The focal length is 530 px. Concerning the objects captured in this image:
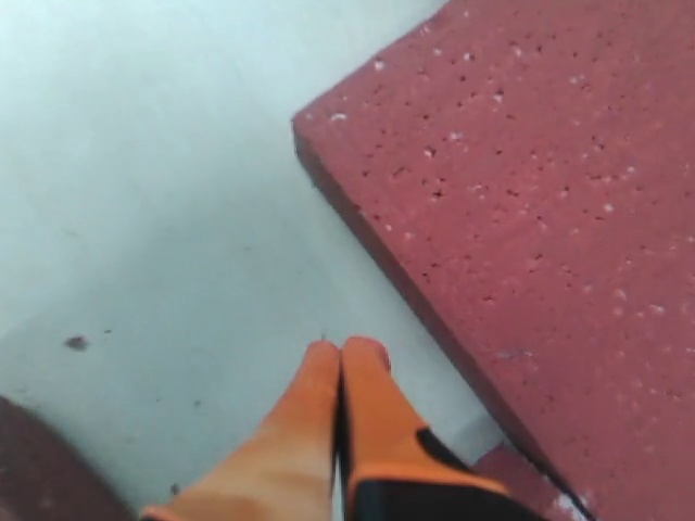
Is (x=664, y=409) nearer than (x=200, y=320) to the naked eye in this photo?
Yes

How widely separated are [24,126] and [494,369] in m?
0.170

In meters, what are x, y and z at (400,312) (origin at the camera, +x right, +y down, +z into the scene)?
(0.020, 0.027, 0.193)

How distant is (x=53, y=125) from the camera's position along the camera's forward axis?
7.19 inches

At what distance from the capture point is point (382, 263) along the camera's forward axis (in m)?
0.177

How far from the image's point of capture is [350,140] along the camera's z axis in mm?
146

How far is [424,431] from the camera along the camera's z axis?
3.20 inches

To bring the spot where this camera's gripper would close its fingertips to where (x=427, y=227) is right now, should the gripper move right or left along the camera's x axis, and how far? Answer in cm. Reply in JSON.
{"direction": "right", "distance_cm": 2.3}

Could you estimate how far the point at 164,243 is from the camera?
0.186 meters

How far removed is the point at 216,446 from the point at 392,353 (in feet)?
0.229

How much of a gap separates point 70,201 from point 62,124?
2.6cm

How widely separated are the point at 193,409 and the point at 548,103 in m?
0.151

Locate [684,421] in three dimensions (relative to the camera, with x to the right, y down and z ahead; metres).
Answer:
(0.096, 0.052, 0.153)

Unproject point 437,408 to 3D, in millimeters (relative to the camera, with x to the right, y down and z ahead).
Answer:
(33, 62, 194)

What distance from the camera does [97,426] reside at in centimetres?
18.5

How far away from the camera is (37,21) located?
0.595 ft

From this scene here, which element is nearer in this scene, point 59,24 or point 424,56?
point 424,56

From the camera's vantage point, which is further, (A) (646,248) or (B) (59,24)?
(B) (59,24)

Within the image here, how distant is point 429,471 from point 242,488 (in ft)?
0.078

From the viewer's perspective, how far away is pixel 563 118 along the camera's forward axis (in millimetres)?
150

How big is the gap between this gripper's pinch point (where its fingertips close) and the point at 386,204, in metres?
0.050

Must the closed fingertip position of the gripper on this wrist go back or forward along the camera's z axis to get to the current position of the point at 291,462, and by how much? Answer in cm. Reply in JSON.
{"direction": "back", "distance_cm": 4.9}

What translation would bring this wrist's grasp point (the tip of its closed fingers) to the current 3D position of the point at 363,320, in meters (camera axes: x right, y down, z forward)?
(0.007, -0.002, 0.072)

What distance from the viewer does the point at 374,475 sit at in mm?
68
